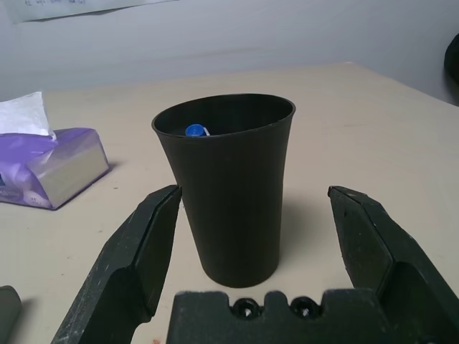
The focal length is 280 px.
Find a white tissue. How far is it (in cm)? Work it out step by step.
Pixel: (23, 115)
Endpoints: (27, 95), (27, 133)
Apparent span = 133 - 95 = 38 px
Actual span: about 4.5 cm
Depth = focal length * actual span / apparent span = 280 * 4.5 / 38 = 33.2 cm
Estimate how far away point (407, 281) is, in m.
0.08
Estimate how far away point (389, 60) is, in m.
1.35
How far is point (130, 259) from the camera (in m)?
0.08
